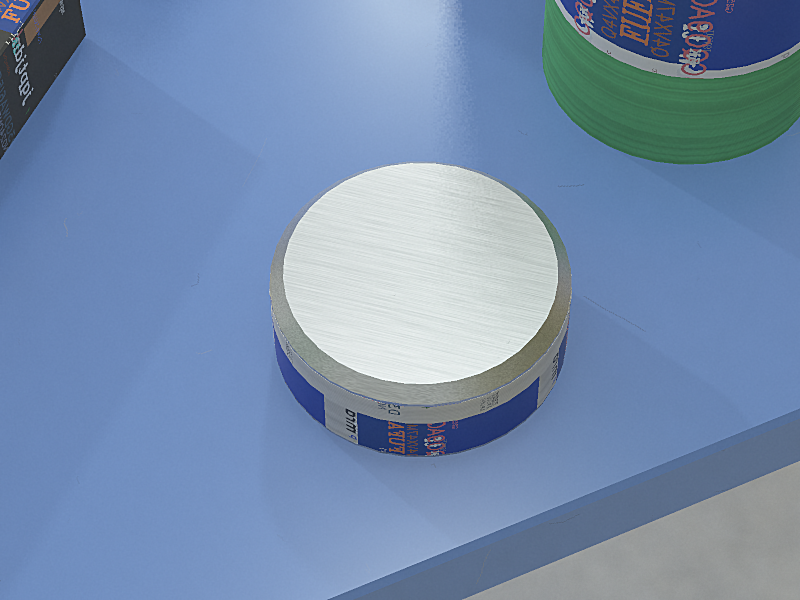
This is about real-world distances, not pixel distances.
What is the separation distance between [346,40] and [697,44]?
0.129 m

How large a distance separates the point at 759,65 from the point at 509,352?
0.408 ft

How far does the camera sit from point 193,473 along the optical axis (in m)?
0.611

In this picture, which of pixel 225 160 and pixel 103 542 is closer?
pixel 103 542

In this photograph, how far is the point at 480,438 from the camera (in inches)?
23.90

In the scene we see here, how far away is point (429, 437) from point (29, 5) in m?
0.188

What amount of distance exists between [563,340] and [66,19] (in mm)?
197

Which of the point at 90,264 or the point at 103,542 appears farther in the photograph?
the point at 90,264

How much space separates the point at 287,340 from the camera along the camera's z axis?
0.600 meters

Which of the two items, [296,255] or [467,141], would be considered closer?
[296,255]

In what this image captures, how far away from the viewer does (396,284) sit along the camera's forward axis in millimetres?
606

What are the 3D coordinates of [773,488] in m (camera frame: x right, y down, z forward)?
(0.268, 0.135, 1.560)

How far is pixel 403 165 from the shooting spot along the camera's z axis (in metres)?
0.631

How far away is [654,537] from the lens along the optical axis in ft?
5.045

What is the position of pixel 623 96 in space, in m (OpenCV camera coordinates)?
(0.068, -0.062, 0.659)

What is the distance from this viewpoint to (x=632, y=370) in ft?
2.069

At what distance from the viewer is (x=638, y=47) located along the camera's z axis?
25.14 inches

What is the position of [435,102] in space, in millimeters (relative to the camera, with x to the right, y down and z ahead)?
(11, -63, 691)

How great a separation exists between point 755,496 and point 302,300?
1004 mm

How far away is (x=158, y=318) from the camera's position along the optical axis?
0.642 metres

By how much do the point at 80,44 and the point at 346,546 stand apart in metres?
0.206
